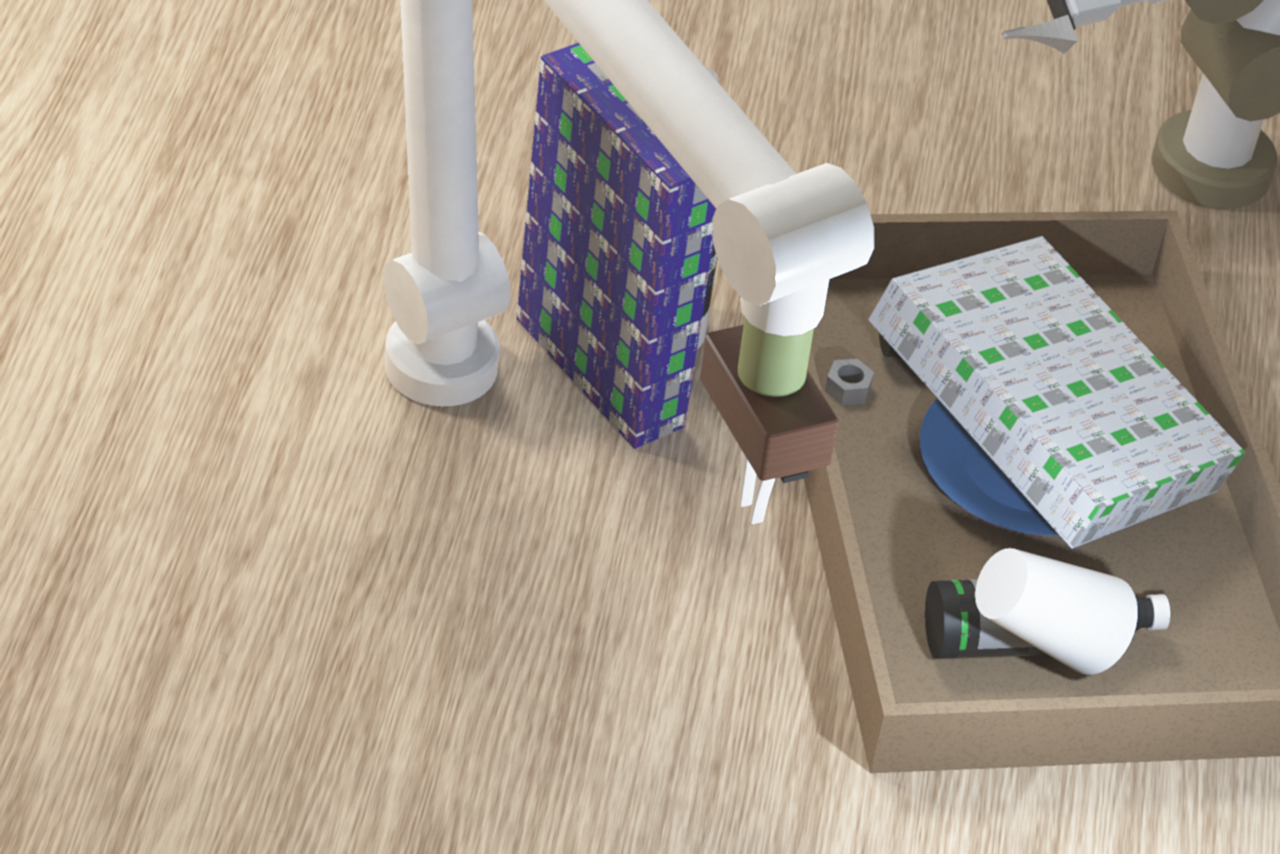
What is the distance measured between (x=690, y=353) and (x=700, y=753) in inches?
15.00

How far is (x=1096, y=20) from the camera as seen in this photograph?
278.8 centimetres

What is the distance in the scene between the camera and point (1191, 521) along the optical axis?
105.42 inches

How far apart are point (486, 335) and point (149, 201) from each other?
0.378 metres

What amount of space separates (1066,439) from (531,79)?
76.6cm

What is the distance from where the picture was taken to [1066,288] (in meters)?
2.704

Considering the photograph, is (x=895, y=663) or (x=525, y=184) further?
(x=525, y=184)

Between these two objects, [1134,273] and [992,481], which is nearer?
[992,481]

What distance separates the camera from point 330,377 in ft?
8.869

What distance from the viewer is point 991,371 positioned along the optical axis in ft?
8.451

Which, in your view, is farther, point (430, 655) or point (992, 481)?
point (992, 481)

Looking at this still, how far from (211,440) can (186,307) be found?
172mm

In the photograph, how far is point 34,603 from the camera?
8.151ft

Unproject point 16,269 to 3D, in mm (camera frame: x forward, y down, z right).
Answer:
(2762, -145, -576)

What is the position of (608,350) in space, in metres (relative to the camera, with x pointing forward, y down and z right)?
(2.649, -0.068, -0.028)

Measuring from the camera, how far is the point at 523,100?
300.5 cm

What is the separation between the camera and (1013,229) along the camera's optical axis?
9.321 feet
